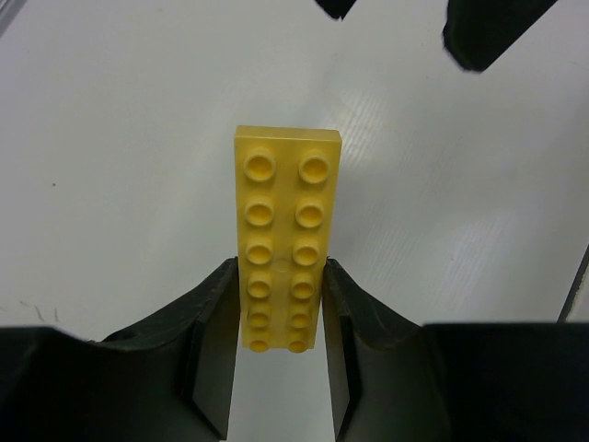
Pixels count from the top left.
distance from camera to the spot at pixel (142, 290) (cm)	37.5
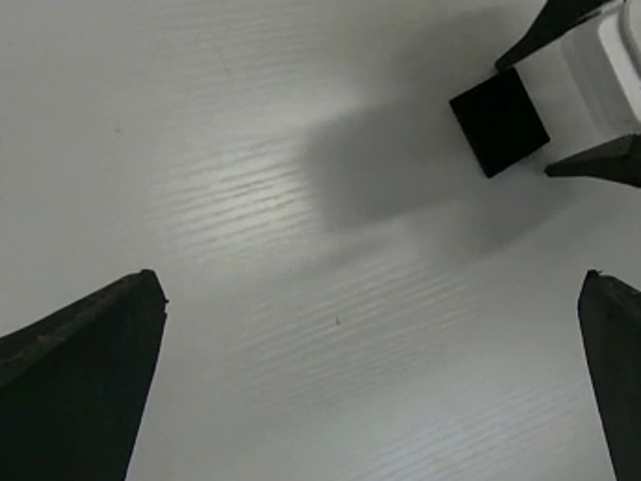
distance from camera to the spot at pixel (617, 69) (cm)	22.9
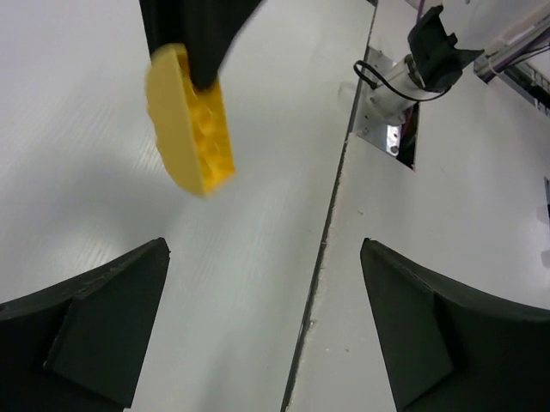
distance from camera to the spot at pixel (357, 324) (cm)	40.7
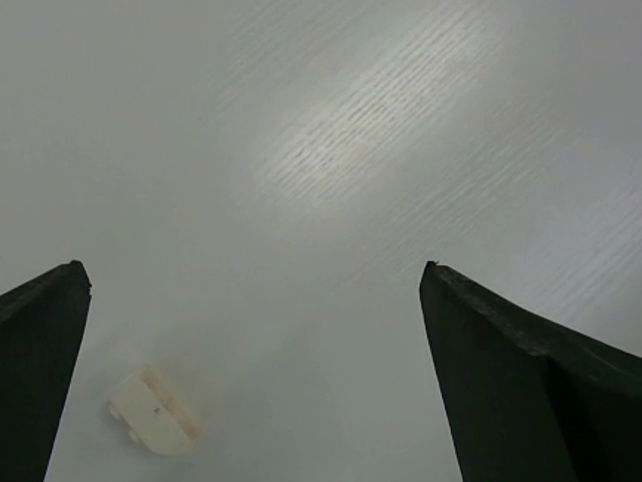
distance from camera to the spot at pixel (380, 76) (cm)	34.7
